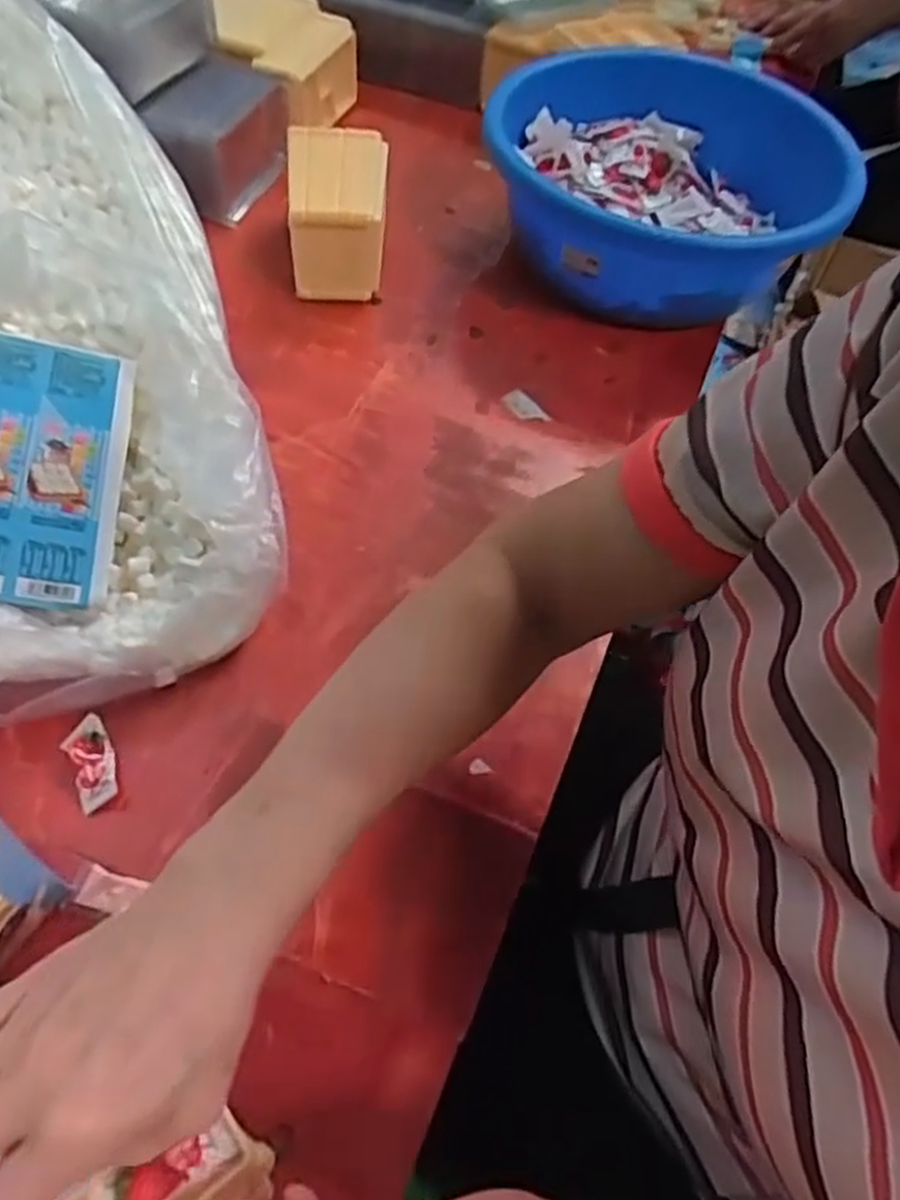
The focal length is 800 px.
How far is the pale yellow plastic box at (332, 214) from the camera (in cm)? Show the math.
Endpoints: (337, 127), (337, 302)
Actual span ~ 15.4 cm
Span in pixels = 302 - 127 = 175 px
Distance = focal length * actual span / span in pixels = 800 * 15.4 / 175 = 70.4 cm
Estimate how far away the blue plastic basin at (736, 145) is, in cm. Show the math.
Endpoints: (489, 157), (864, 159)
Actual span ~ 34.6 cm
Span in pixels = sqrt((864 - 489)**2 + (159 - 157)**2) = 375 px
Distance = focal length * actual span / span in pixels = 800 * 34.6 / 375 = 73.8 cm
